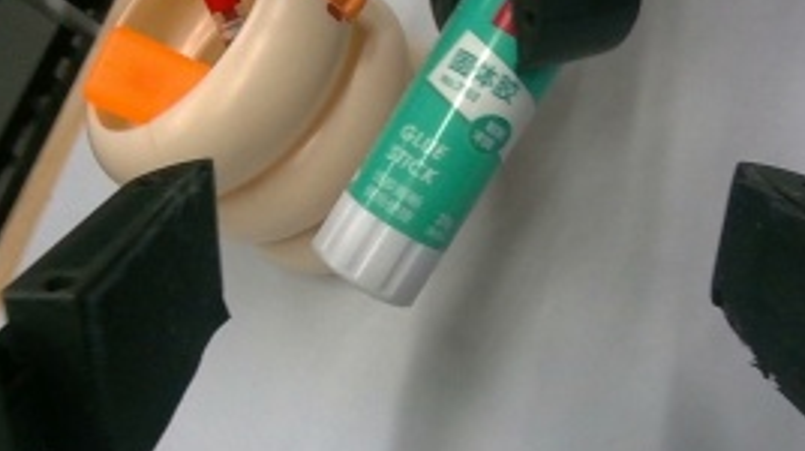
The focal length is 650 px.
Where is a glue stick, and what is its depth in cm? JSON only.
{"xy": [467, 106], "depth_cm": 12.4}
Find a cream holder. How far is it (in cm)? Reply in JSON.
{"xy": [283, 115], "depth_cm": 18.1}
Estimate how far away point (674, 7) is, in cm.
22.4
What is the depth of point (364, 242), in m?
0.126
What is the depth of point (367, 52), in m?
0.202
